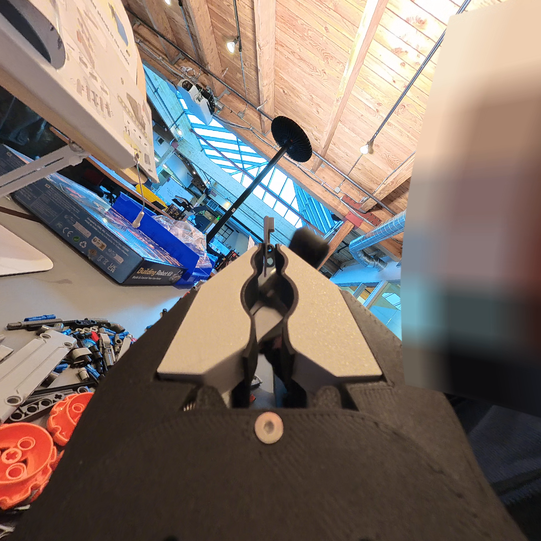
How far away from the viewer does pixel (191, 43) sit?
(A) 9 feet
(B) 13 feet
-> (B)
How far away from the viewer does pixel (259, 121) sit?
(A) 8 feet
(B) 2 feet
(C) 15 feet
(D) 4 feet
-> (C)
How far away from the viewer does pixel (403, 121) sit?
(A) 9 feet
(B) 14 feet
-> (A)
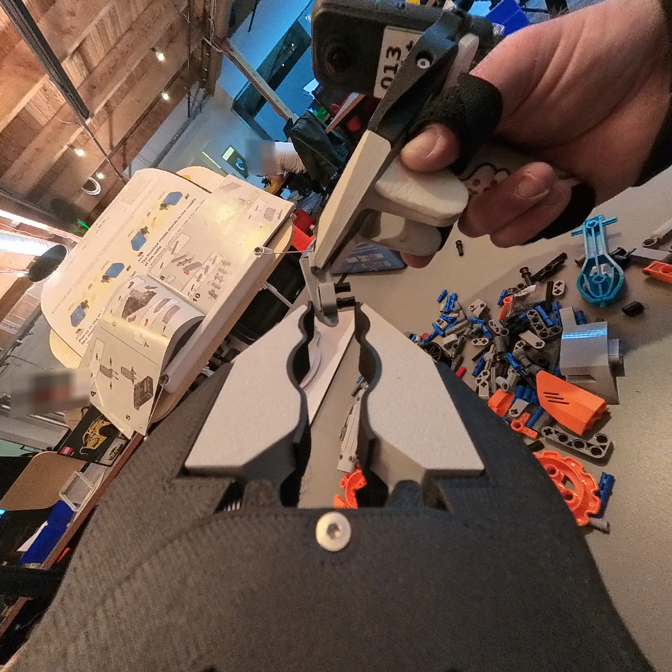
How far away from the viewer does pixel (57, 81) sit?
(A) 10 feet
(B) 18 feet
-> (A)
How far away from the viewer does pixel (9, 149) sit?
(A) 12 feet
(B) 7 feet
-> (A)
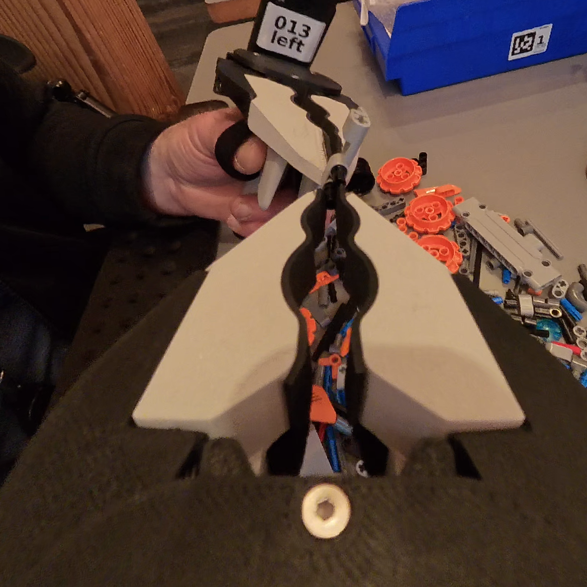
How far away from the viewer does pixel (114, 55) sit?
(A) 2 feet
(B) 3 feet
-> (A)
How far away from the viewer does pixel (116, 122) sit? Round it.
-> 1 foot
